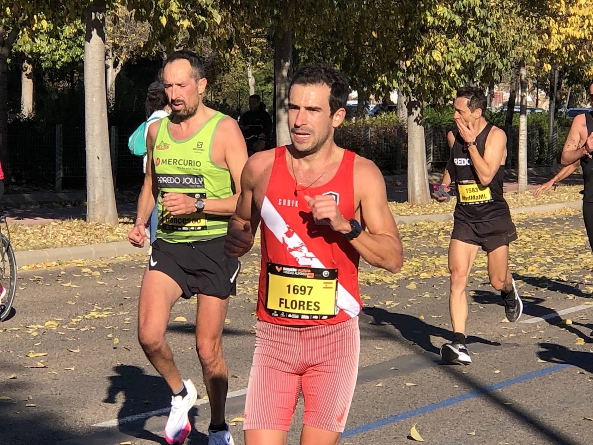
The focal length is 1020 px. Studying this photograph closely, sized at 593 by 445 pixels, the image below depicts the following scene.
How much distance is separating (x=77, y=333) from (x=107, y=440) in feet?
10.5

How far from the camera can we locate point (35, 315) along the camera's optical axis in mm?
9586

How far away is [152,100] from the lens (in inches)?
311

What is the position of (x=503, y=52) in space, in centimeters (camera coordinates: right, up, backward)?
(448, 369, -2208)

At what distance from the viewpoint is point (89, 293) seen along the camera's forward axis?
10867 mm

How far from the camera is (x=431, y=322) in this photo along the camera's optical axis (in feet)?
31.2

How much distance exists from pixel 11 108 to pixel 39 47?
634 centimetres

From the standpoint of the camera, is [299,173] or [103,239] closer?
[299,173]

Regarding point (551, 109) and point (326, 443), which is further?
point (551, 109)

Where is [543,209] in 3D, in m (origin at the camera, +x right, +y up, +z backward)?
(5.38, 0.28, -22.20)

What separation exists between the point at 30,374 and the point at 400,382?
2.65 metres

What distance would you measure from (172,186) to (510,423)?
2.52 metres

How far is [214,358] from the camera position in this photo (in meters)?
5.46

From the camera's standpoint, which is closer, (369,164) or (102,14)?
(369,164)

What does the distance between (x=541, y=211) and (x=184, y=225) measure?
17559mm

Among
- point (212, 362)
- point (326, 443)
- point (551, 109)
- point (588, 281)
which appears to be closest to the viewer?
point (326, 443)

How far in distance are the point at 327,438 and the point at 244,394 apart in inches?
116

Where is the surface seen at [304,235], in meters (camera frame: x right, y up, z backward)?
(0.03, -0.05, -4.00)

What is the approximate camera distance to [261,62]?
5469cm

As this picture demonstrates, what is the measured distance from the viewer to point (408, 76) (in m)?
21.8

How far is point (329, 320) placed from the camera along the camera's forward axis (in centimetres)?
406

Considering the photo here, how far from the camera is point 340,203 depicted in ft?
13.0

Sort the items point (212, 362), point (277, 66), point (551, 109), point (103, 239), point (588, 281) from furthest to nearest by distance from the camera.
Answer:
point (551, 109)
point (277, 66)
point (103, 239)
point (588, 281)
point (212, 362)
